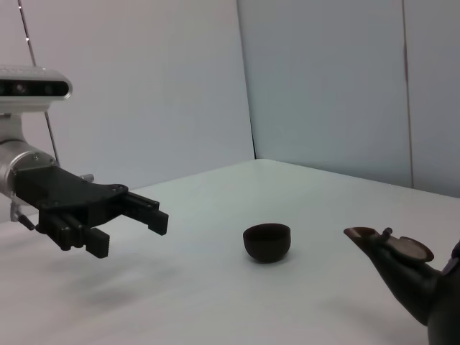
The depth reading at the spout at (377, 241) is 0.25 m.
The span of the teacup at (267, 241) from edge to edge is 0.05 m.
